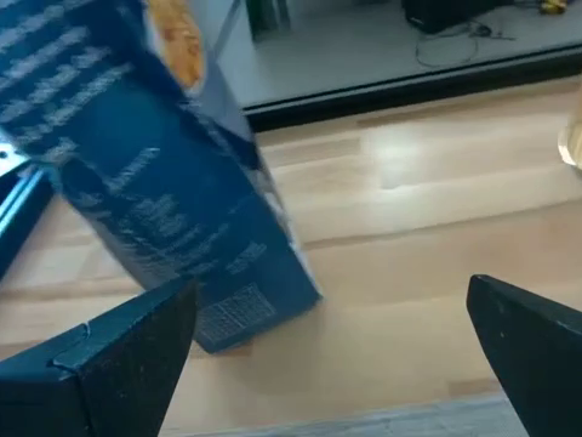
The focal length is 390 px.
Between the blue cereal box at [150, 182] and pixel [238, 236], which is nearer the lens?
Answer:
The blue cereal box at [150, 182].
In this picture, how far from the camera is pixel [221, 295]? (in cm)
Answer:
16.9 centimeters.
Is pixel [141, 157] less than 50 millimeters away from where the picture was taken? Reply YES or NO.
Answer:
NO.
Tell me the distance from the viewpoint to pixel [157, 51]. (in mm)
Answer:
117 millimeters.
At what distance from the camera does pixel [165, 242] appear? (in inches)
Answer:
5.4 inches.
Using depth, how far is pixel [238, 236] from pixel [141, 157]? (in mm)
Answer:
49 millimeters.
